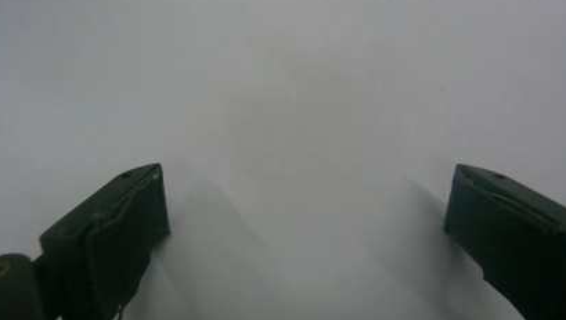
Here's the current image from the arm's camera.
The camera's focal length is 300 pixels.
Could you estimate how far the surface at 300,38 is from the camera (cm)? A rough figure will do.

About 14 centimeters.

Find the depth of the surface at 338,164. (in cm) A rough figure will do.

About 12 centimeters.

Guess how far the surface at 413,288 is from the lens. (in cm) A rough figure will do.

About 10 centimeters.

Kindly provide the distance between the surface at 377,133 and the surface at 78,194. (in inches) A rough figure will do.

About 5 inches.

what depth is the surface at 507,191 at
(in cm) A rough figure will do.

About 7 centimeters.

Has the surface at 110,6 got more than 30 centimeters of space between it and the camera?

Nope.

